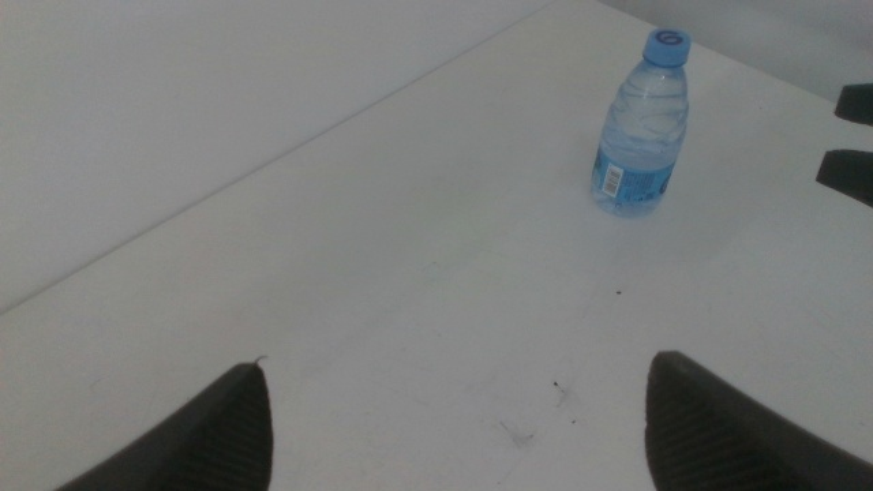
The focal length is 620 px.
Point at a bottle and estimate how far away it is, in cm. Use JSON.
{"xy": [640, 126], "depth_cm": 49.1}
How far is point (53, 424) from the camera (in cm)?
45.8
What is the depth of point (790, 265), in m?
0.527
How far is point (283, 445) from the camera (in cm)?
44.0
